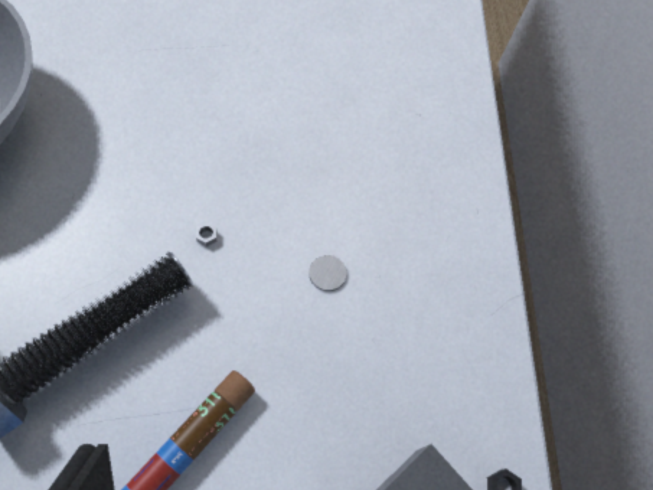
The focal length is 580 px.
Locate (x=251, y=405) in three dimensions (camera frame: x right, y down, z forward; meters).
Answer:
(-0.033, 0.071, 0.252)

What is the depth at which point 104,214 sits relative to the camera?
0.286m

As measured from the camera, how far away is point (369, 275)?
28.3cm

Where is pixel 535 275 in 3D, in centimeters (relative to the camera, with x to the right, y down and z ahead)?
(37.8, 5.7, 104.0)

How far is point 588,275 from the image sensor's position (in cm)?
85.7

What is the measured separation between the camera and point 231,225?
0.289m

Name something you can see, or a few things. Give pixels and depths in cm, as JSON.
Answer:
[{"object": "nut", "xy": [513, 486], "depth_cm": 24.2}, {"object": "bolt", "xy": [22, 373], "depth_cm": 23.0}, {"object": "marker", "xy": [180, 450], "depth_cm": 22.9}, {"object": "coin", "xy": [327, 273], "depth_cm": 28.0}]

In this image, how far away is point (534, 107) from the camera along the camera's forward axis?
42.53 inches

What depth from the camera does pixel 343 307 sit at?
10.82 inches

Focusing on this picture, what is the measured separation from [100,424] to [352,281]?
0.424 ft

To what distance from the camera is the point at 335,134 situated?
31.7 centimetres

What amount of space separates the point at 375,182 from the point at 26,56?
0.580 feet

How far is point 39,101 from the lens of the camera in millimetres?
311
